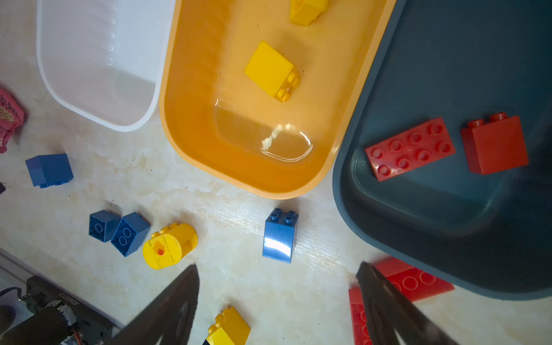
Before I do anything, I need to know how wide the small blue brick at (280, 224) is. 0.032 meters
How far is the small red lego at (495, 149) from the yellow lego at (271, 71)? 0.199 meters
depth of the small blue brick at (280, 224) 0.200 meters
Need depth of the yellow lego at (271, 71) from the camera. 0.178 meters
